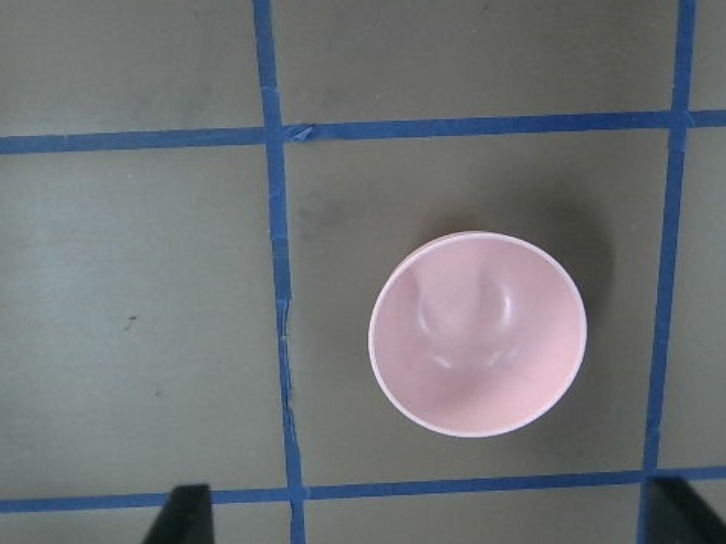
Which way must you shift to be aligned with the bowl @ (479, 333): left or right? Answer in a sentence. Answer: To bring the tool in line with the bowl @ (479, 333), nudge it right.
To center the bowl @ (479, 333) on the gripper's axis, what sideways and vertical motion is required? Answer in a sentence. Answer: The sideways and vertical offset from the gripper's axis to the bowl @ (479, 333) is 52 millimetres to the right and 28 millimetres down.
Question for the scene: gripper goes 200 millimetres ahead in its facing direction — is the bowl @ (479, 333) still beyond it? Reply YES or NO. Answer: YES
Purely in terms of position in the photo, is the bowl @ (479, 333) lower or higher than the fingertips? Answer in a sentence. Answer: The bowl @ (479, 333) is higher in the photo.
